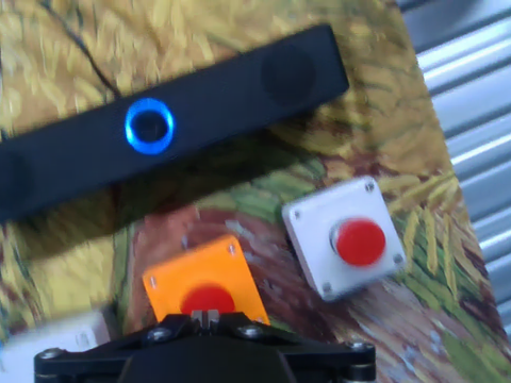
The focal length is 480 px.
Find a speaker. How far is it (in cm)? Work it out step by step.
Pixel: (270, 84)
Endpoints: (133, 95), (158, 164)
Span in pixels = sqrt((158 - 133)^2 + (164 - 95)^2) = 73 px
Physical span ≈ 5.6 cm
Distance from the camera = focal length * physical span / span in pixels = 480 * 5.6 / 73 = 36.8 cm
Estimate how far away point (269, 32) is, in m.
0.425
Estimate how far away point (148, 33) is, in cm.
41.9
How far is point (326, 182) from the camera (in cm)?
43.0
